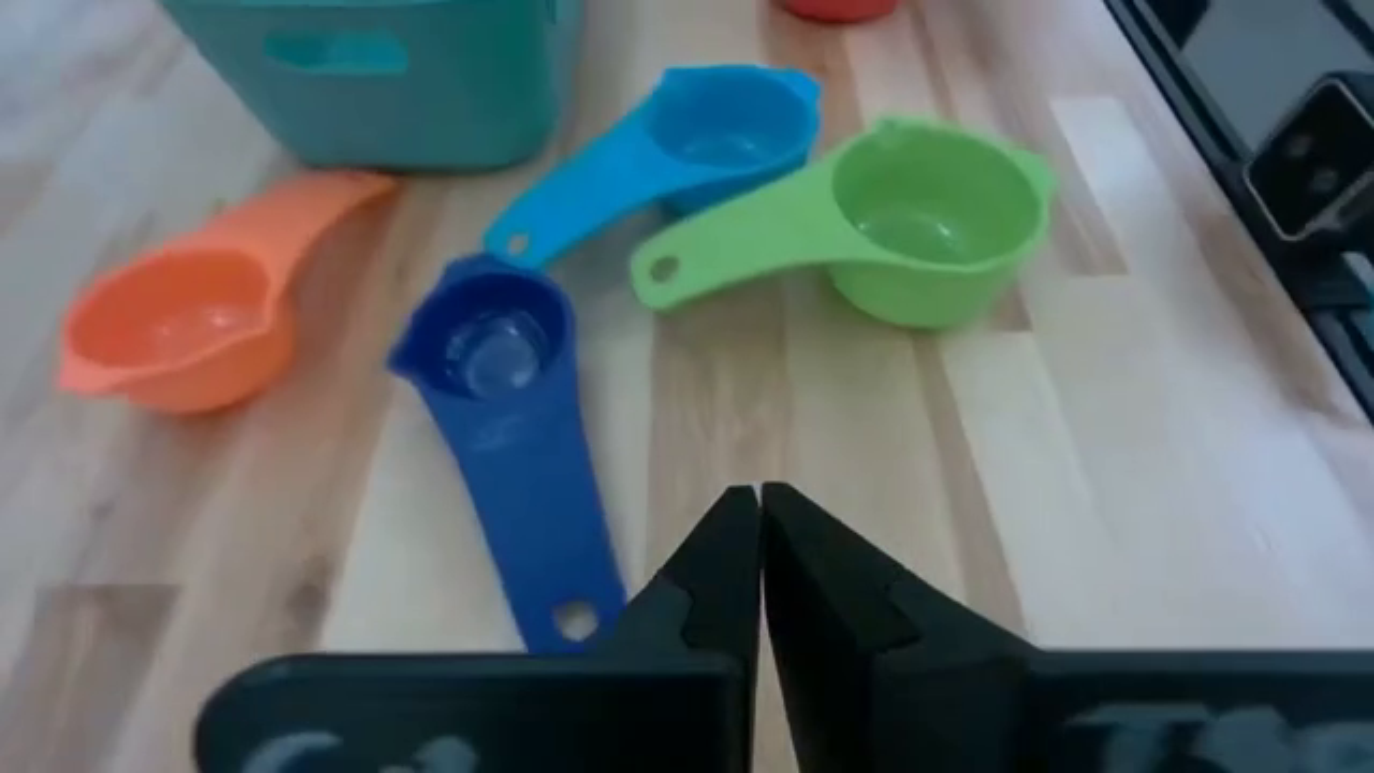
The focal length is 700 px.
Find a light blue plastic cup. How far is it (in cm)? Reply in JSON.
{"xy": [713, 138], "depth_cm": 27.7}
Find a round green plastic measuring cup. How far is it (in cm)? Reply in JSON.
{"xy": [913, 211], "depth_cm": 25.9}
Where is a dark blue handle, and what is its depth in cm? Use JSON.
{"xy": [512, 430], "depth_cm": 19.9}
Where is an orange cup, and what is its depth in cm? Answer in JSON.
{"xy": [179, 329], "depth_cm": 23.1}
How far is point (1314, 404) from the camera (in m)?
0.23
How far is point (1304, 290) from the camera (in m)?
0.25
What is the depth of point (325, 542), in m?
0.20
